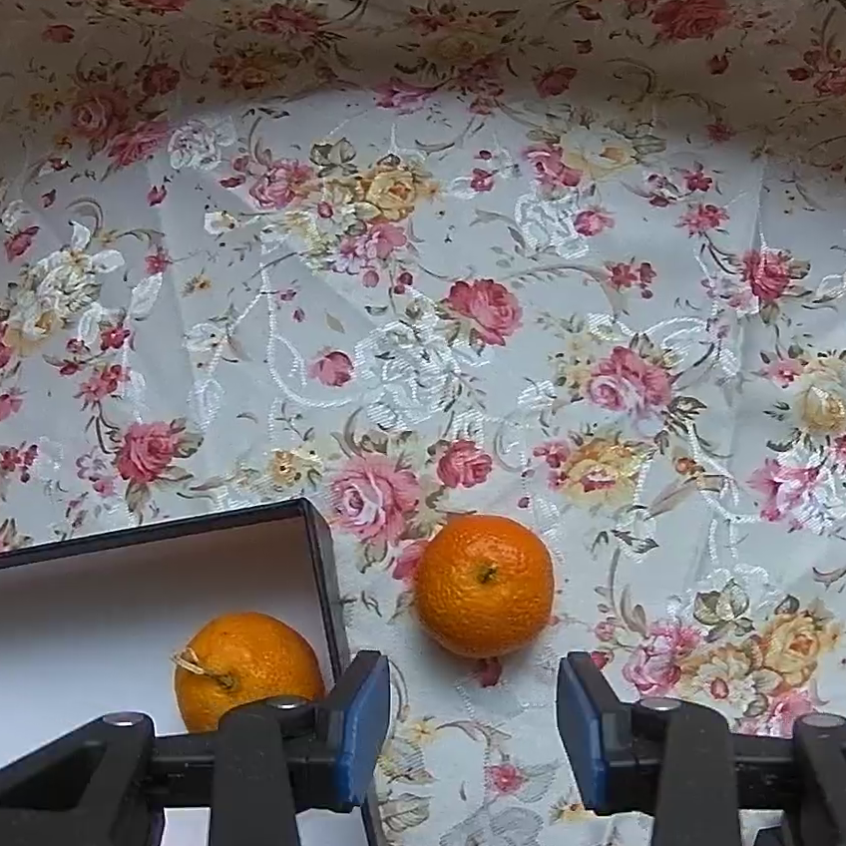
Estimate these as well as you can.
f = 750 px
What's the camera depth reading for the orange near [485, 577]?
A. 16.5 inches
B. 8.0 inches
C. 3.8 inches
B
Does the orange near [485, 577] measure wider than 3.7 inches across?
A. Yes
B. No
B
